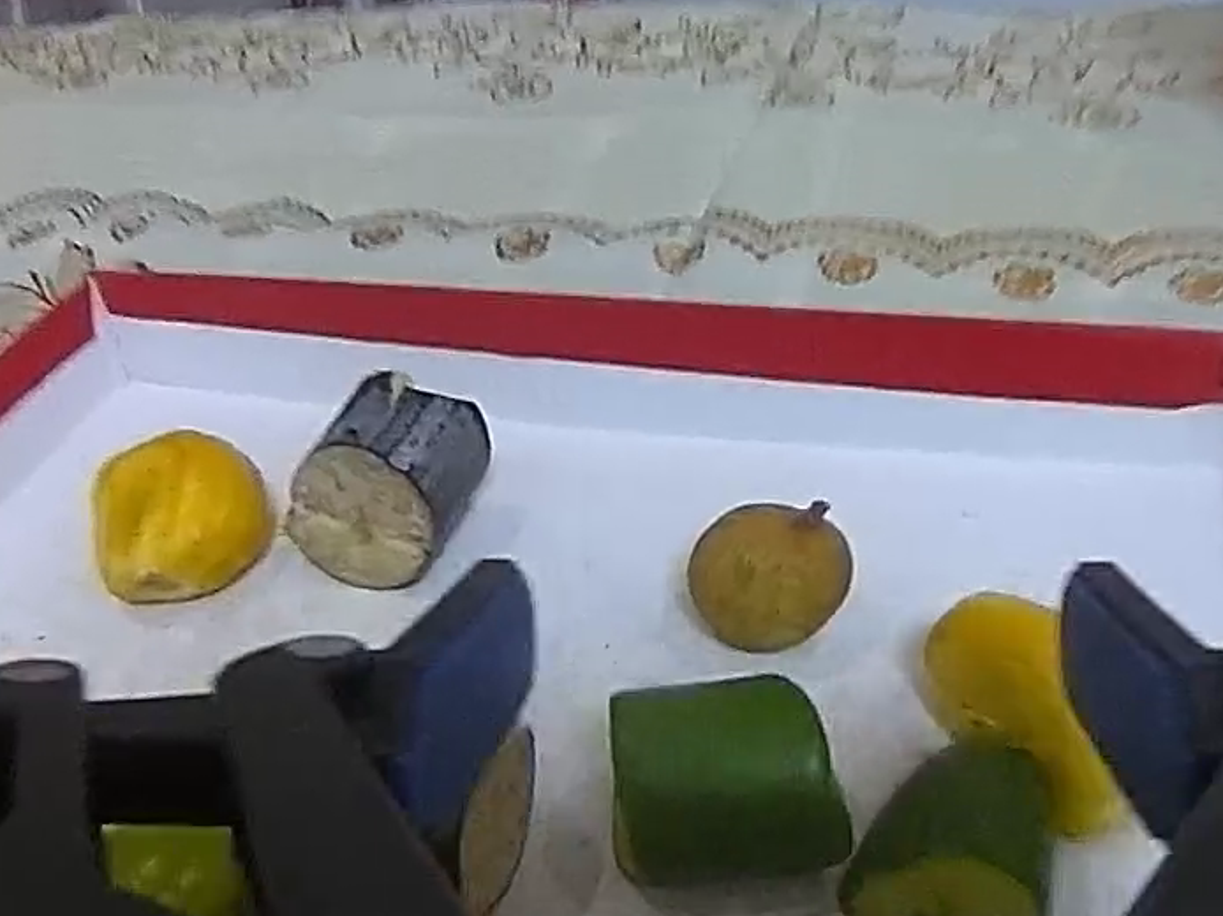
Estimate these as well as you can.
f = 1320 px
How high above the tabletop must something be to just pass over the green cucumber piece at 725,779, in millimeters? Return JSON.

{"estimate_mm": 45}

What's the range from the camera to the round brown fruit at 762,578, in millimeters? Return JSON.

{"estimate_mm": 244}

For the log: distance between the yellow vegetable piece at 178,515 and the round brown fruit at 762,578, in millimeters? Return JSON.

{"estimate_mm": 126}

